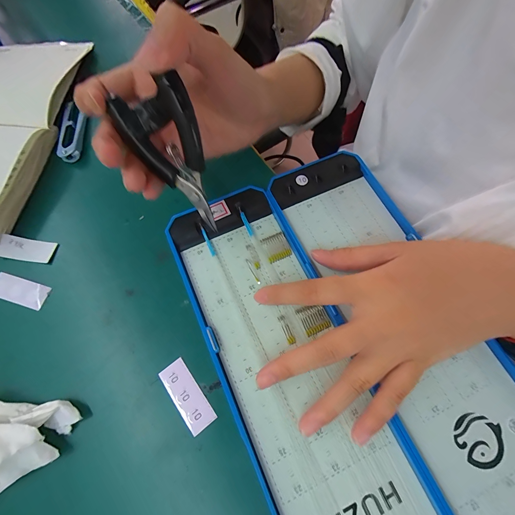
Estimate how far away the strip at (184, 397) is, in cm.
18.0
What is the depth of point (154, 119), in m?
0.167
